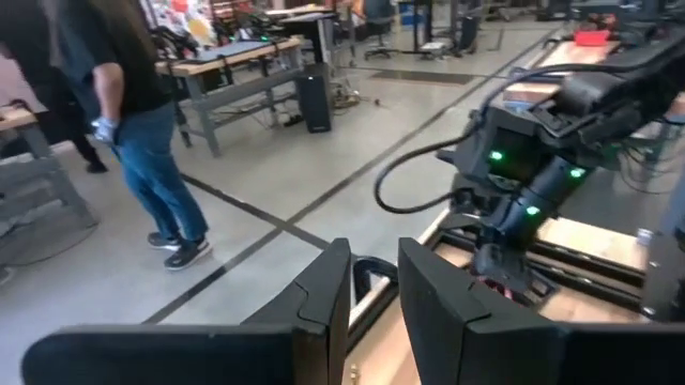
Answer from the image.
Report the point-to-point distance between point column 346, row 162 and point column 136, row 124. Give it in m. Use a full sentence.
The real-world distance between point column 346, row 162 and point column 136, row 124 is approximately 1.74 meters.

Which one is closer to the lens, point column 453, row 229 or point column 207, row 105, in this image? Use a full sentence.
Out of point column 453, row 229 and point column 207, row 105, closest to the camera is point column 453, row 229.

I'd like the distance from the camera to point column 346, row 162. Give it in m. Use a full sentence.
Along the camera's viewing axis, point column 346, row 162 is 2.95 meters out.

